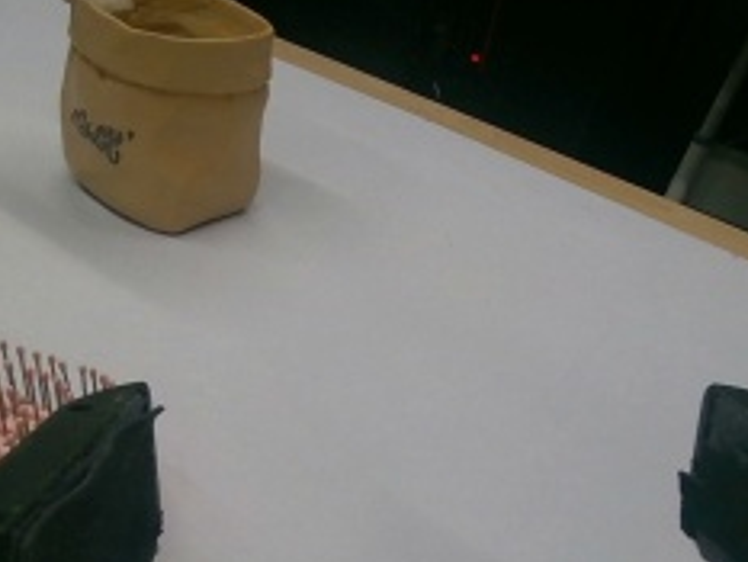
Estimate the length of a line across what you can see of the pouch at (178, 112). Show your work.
Real span ≈ 8.0 cm
Edge pixels: (62, 112), (261, 112)
Apparent span = 261 − 62 = 199 px
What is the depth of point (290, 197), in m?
0.329
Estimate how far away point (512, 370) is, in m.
0.255
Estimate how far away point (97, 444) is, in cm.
7.7
